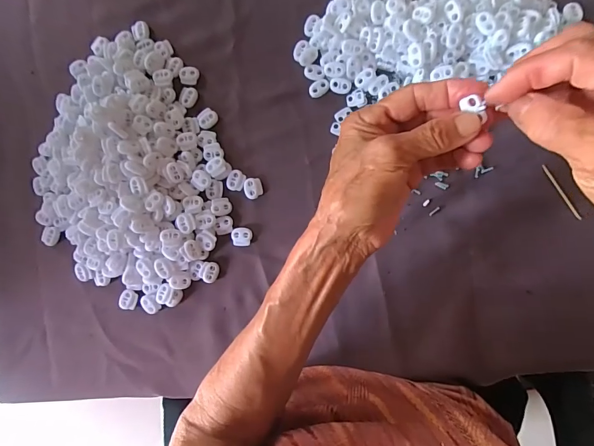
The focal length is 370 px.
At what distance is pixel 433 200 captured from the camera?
37.0 cm

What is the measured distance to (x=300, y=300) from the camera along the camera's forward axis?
25.7 cm

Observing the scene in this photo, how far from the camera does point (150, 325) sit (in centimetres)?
40.0

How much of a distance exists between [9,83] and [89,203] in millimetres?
183

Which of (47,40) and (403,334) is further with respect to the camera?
(47,40)

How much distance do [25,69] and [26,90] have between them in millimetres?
26

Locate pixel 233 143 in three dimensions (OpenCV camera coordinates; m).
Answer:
(-0.070, -0.086, 0.399)

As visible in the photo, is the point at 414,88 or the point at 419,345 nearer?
the point at 414,88

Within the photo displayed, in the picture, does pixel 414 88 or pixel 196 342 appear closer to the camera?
pixel 414 88

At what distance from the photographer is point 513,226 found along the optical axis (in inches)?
14.16

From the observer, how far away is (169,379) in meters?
0.400

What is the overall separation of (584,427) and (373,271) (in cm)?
26.0

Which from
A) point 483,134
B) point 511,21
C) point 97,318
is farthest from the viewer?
point 97,318

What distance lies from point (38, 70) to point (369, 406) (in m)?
0.520

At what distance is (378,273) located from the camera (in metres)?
0.377

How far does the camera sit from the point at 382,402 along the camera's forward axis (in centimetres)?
32.7

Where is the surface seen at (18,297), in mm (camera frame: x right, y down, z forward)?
(-322, 86, 423)

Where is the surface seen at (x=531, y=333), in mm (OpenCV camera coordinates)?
(227, 107, 354)

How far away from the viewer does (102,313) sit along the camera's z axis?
412 mm

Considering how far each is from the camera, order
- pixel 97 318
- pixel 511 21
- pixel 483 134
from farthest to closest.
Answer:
pixel 97 318
pixel 511 21
pixel 483 134

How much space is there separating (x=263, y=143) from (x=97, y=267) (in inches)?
8.93

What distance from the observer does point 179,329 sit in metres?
0.400

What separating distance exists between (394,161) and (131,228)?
28.9 centimetres
